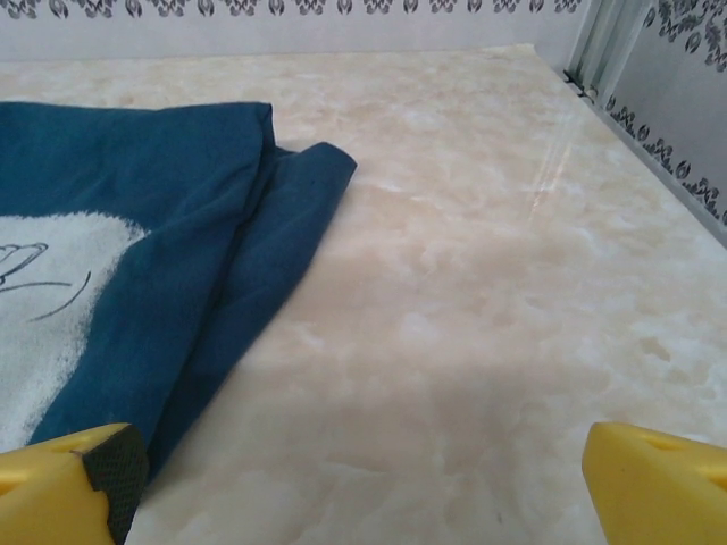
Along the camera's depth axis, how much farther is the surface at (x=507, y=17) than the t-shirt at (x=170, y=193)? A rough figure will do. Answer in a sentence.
The surface at (x=507, y=17) sits 20 centimeters further back.
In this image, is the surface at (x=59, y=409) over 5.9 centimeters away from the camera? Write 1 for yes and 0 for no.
1
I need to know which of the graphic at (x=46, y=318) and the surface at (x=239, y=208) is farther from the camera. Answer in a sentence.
That would be the surface at (x=239, y=208).
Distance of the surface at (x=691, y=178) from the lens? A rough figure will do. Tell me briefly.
Roughly 36 centimeters.
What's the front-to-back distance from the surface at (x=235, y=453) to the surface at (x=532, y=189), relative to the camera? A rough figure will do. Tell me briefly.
Just about 12 centimeters.
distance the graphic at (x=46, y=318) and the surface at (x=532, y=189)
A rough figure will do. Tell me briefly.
About 26 centimeters apart.
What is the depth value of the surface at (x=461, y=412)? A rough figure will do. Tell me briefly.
Depth: 18 centimeters.
